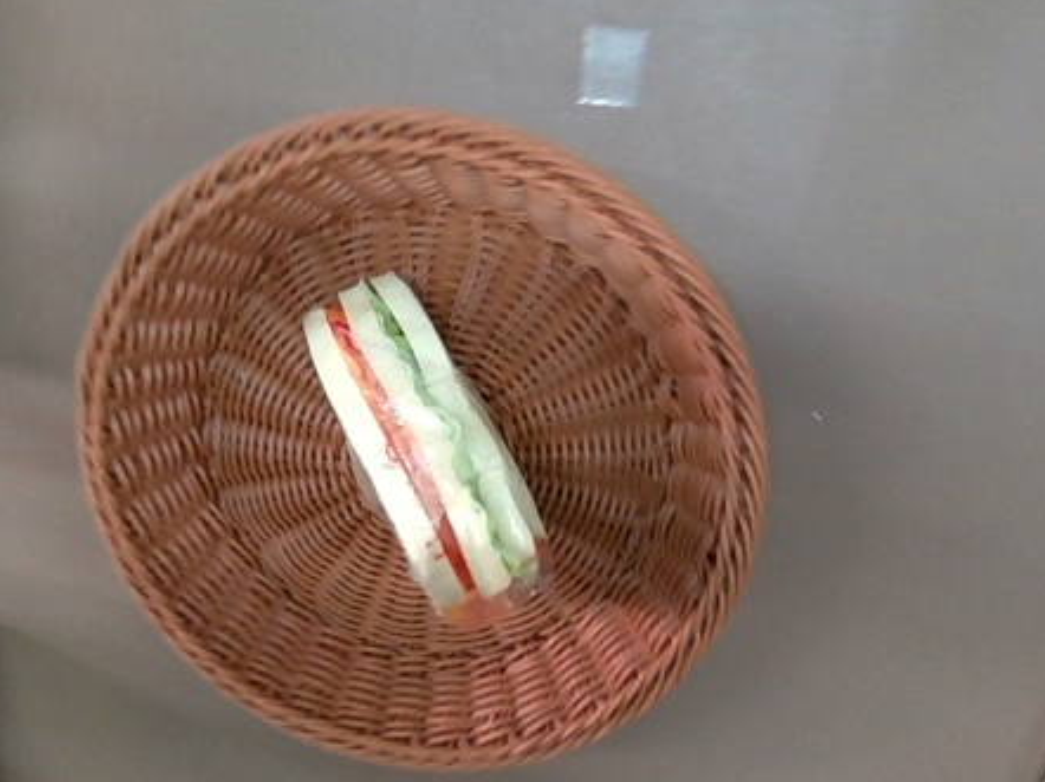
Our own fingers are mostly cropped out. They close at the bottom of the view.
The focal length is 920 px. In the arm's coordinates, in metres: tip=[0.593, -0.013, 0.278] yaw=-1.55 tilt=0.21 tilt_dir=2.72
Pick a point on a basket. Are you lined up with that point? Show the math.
Basket: at (599, 343)
Spot straight below the gripper: (558, 385)
Gap right in the image ≈ 0.018 m
Gap up in the image ≈ 0.019 m
Image right, in the arm's axes = (cos(yaw), sin(yaw)) = (cos(-1.55), sin(-1.55)) = (0.021, -1.000)
Image up, in the arm's axes = (-sin(yaw), cos(yaw)) = (1.000, 0.021)
Move = gap right * image right + gap up * image up = 0.018 * (0.021, -1.000) + 0.019 * (1.000, 0.021) = (0.019, -0.018) m
Goal = tip + move = (0.593, -0.013) + (0.019, -0.018) = (0.612, -0.031) m
Length of the move = sqrt(0.019^2 + (-0.018)^2) = 0.026 m
Lined up (within 0.02 m)? 0.026 >= 0.02, so no
